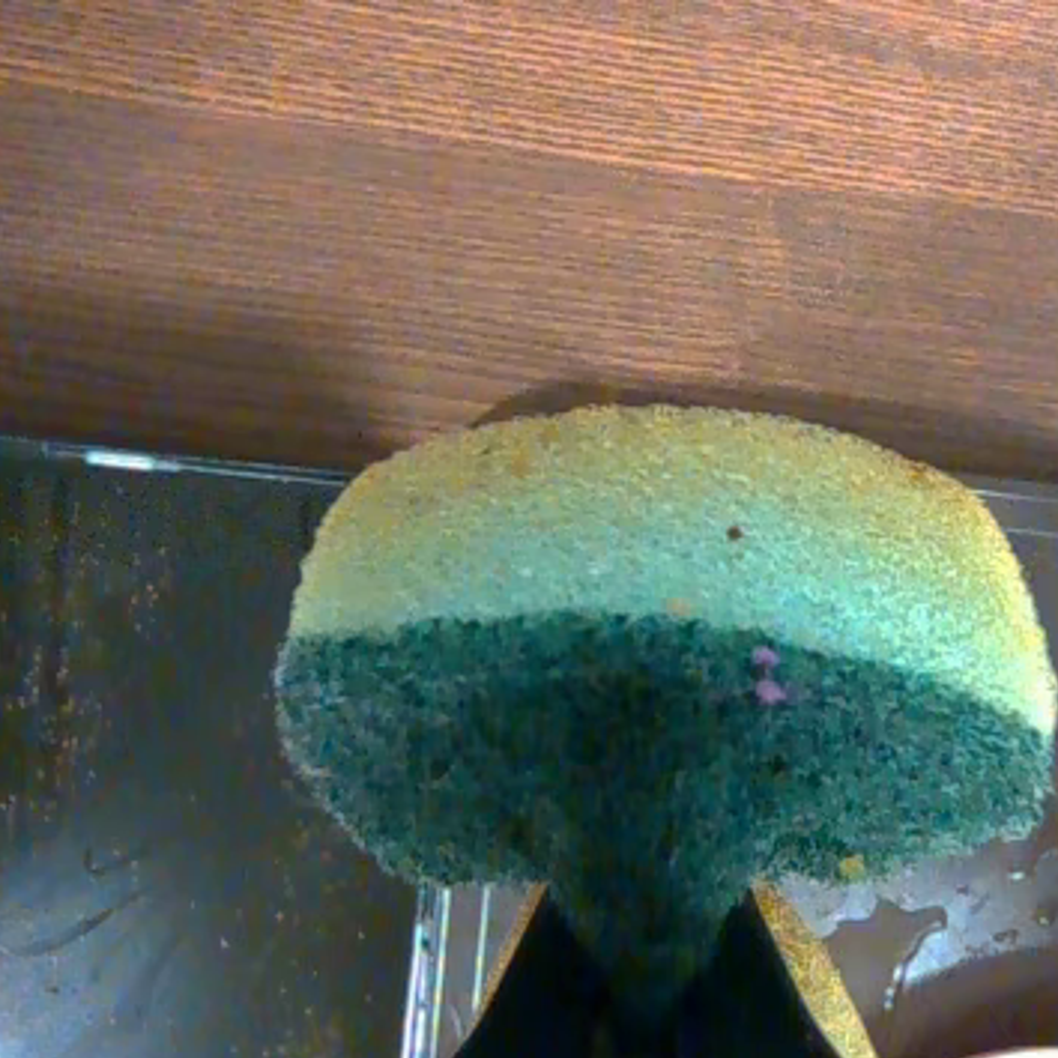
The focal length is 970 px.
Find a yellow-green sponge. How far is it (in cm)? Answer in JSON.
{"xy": [670, 659], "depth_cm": 6.7}
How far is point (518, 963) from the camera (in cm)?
6.6
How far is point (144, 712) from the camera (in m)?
0.27
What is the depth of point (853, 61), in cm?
26.8
